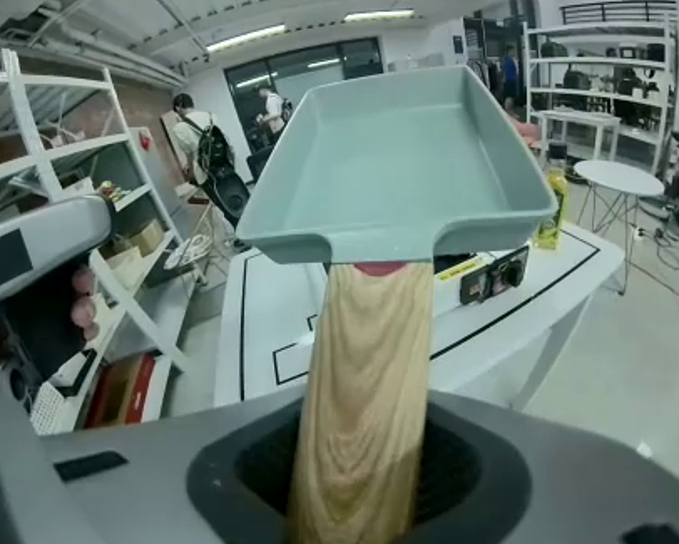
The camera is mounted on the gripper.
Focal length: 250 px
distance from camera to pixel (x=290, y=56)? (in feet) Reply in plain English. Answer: From the lens, pixel (x=290, y=56) is about 14.3 feet away.
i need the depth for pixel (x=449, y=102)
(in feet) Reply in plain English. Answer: The range from the camera to pixel (x=449, y=102) is 0.6 feet.
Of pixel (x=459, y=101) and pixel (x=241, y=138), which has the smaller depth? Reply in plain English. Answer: For pixel (x=459, y=101) versus pixel (x=241, y=138), closer to the camera is pixel (x=459, y=101).
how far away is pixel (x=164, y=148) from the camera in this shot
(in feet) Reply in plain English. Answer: In camera coordinates, pixel (x=164, y=148) has a depth of 12.2 feet.
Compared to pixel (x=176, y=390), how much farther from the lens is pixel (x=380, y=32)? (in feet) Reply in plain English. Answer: Along the optical axis, pixel (x=380, y=32) is offset behind pixel (x=176, y=390) by 8.6 feet.
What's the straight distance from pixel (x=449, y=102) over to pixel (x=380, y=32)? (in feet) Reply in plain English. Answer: A straight line from pixel (x=449, y=102) to pixel (x=380, y=32) would be 20.6 feet long.
